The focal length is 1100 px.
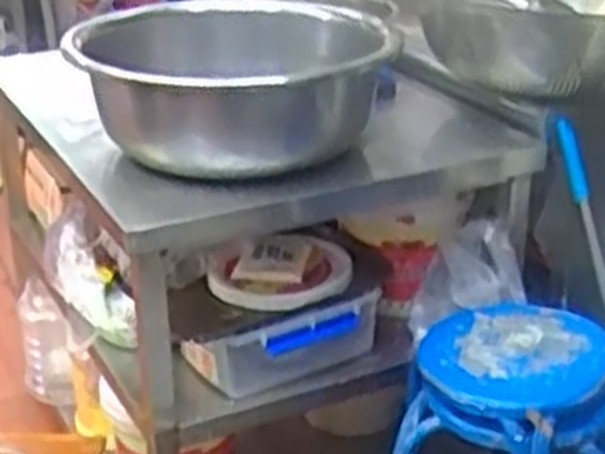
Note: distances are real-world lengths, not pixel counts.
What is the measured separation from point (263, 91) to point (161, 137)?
15.9cm

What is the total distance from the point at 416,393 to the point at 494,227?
338 millimetres

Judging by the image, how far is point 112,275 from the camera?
5.816ft

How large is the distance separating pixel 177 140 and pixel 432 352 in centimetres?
49.5

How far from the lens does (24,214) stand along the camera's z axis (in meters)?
2.235

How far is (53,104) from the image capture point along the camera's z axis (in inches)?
69.01

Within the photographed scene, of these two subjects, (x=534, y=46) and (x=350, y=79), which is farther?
(x=534, y=46)

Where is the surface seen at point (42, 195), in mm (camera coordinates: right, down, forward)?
(-502, -61, 2142)

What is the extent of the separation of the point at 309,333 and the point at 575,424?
0.417 metres

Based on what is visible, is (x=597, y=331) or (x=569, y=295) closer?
(x=597, y=331)

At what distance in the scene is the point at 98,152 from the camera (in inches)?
66.99

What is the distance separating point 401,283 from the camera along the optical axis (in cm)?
185.4

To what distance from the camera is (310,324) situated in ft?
5.498

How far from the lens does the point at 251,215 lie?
160.4 centimetres

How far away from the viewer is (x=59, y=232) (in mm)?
1923

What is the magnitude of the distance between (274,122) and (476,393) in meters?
0.483

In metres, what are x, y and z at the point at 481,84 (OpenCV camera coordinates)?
(0.298, -0.236, 1.826)

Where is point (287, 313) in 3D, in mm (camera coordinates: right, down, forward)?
(-23, 132, 1673)

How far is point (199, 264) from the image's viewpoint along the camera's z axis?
1723mm

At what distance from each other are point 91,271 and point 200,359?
0.270m

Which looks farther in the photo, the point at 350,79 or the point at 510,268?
the point at 510,268
